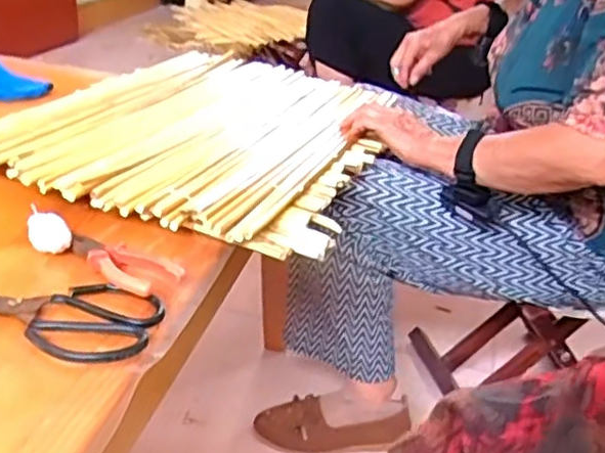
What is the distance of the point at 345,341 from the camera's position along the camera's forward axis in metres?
0.941

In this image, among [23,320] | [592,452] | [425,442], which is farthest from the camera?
[23,320]

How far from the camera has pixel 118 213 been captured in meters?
0.668

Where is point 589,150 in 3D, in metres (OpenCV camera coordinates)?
(0.283, -0.074, 0.693)

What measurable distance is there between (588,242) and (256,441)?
1.754ft

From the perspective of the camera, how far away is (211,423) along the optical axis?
1033mm

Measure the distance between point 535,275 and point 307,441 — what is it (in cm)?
39.6

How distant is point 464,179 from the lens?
0.796m

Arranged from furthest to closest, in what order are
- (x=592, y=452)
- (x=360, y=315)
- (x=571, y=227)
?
(x=360, y=315) > (x=571, y=227) > (x=592, y=452)

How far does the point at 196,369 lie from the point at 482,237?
537 mm

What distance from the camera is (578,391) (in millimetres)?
245

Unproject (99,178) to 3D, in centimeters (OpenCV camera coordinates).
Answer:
(-20.2, -4.8, 69.2)

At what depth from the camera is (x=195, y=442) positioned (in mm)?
1004

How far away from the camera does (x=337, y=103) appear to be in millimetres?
991

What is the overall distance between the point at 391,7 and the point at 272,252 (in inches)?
47.46

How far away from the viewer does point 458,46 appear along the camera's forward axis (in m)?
1.150

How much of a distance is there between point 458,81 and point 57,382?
0.957m

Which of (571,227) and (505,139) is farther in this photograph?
(571,227)

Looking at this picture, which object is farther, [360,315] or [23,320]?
[360,315]

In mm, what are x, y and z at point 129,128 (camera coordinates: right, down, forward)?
(-203, -115, 820)

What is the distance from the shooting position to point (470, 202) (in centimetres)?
80.2

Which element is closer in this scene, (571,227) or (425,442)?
(425,442)

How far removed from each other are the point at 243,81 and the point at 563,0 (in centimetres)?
44.8
